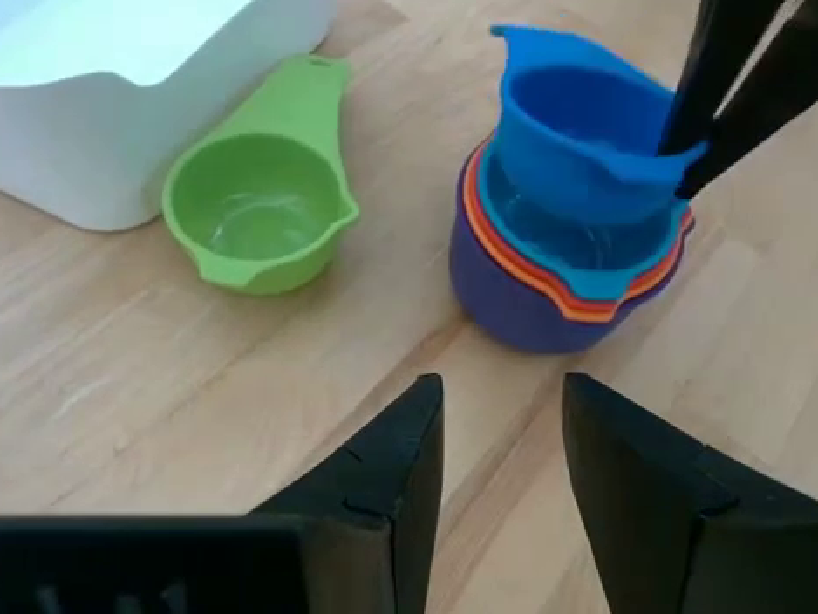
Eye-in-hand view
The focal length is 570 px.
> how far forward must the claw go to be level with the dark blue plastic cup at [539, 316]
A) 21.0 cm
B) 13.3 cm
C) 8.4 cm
C)
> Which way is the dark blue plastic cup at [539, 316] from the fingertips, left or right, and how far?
1.9 cm right.
